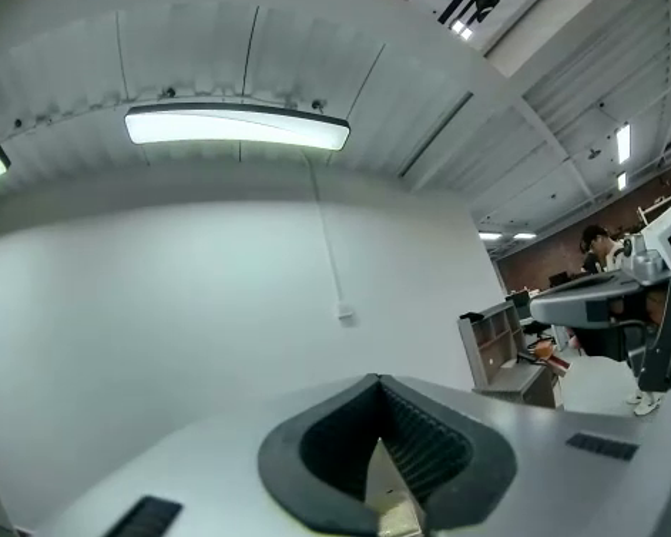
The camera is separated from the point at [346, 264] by 1.39 m.
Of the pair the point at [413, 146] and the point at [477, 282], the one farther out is the point at [477, 282].
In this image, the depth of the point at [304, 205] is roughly 1.44 m.
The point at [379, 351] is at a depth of 1.24 m.
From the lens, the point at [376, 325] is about 1.30 m away.
